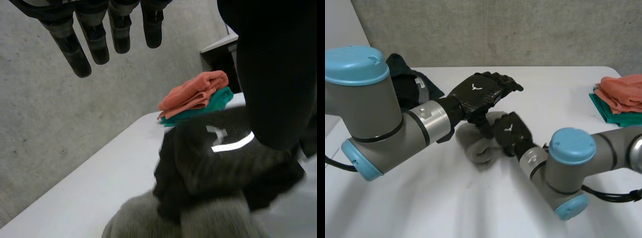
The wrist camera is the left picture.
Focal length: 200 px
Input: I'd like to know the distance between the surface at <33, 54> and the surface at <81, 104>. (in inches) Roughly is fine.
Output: 9 in
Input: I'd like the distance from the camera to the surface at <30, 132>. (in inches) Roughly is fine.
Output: 23 in
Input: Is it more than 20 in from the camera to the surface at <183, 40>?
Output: yes
